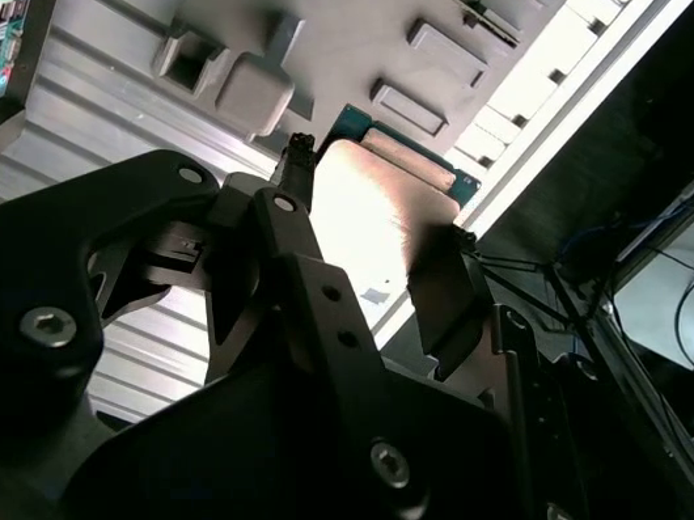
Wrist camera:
Is it the spot at pixel (547, 77) or the spot at pixel (631, 114) that's farther from the camera?
Answer: Of the spot at pixel (547, 77) and the spot at pixel (631, 114), the one with the larger depth is the spot at pixel (631, 114).
What is the distance between the camera and the spot at pixel (363, 123)? Measure in centimeters.
Answer: In this image, the depth of the spot at pixel (363, 123) is roughly 13.3 centimeters.
The spot at pixel (98, 436) — depth? Measure in centimeters.
Answer: The spot at pixel (98, 436) is at a depth of 6.4 centimeters.
Of the spot at pixel (538, 263) and the spot at pixel (393, 104), which sits deeper in the scene?
Answer: When the spot at pixel (538, 263) and the spot at pixel (393, 104) are compared by camera distance, the farther is the spot at pixel (538, 263).
Measure the spot at pixel (538, 263) to the spot at pixel (393, 104), straight line. Measure in centimeters.
Answer: The vector from the spot at pixel (538, 263) to the spot at pixel (393, 104) has a length of 114.7 centimeters.
is the spot at pixel (98, 34) closer than 60 centimeters to the camera
Answer: yes
Between the spot at pixel (547, 77) and the spot at pixel (363, 123), how far is it? Measure in centimeters.
Answer: Straight-line distance, the spot at pixel (363, 123) to the spot at pixel (547, 77): 29.6 centimeters.
How much is the distance from the spot at pixel (98, 436) to the spot at pixel (631, 114)? Measure in centimeters.
Answer: distance from the spot at pixel (98, 436) to the spot at pixel (631, 114) is roughly 141.3 centimeters
